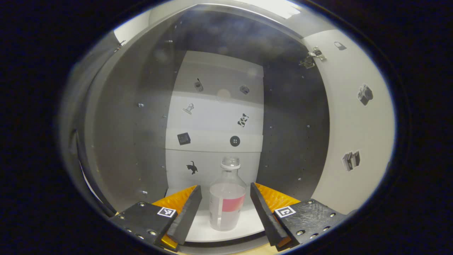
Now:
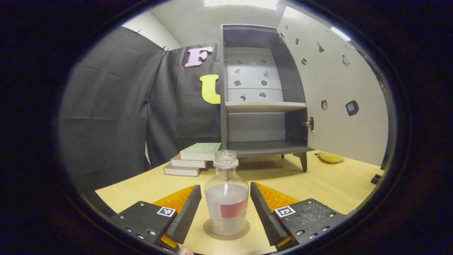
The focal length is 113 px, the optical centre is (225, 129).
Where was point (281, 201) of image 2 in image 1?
on the gripper
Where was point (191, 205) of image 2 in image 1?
on the gripper
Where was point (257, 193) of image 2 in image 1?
on the gripper
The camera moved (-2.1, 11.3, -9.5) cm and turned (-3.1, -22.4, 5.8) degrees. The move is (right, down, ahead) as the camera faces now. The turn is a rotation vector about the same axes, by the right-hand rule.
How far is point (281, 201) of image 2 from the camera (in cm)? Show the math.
Same point in image 1: it moves with the camera, so can't triangulate
Depth by eye ~ 8.5 cm
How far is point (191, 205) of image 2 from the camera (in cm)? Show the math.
Same point in image 1: it moves with the camera, so can't triangulate
Depth by eye ~ 9.3 cm
